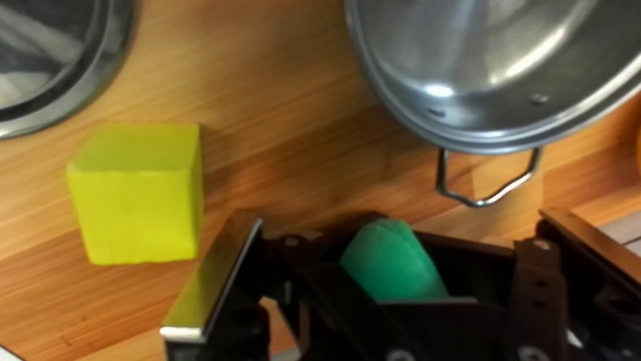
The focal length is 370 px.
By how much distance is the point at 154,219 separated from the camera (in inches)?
4.18

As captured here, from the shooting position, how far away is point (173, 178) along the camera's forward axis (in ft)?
0.332

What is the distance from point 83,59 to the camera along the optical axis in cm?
11.0

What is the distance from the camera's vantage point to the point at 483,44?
126mm

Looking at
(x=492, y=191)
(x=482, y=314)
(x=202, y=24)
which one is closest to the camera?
(x=482, y=314)

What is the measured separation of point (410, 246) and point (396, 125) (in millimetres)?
47

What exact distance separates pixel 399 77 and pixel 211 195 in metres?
0.081

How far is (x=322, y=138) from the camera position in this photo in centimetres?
13.6

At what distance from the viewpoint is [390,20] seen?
0.387 feet

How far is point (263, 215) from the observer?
14.8 cm

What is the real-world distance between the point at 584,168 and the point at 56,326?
0.247m

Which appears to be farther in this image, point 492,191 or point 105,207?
point 492,191

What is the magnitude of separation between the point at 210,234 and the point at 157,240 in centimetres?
4.0

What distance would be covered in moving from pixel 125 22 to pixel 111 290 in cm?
11.3

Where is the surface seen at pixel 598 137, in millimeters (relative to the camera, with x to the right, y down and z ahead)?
(118, -19, 157)

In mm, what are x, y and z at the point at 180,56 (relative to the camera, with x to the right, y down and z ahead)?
(-44, -39, 114)

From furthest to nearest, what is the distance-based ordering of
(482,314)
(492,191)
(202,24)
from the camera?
(492,191) > (202,24) > (482,314)

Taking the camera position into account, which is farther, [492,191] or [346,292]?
[492,191]

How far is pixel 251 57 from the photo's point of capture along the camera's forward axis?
0.387 feet

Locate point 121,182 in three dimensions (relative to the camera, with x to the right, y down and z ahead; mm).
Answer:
(-54, 0, 99)

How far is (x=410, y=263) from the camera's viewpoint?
114 mm

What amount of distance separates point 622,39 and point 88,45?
15.8cm

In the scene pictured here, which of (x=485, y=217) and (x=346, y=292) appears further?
(x=485, y=217)
